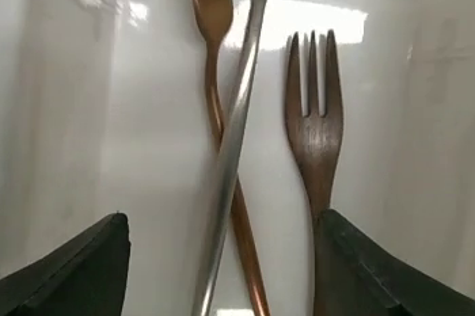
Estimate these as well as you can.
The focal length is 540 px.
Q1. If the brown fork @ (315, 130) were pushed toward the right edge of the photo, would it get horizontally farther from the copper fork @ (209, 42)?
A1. yes

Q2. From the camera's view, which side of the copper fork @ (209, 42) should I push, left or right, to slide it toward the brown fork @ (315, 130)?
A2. left

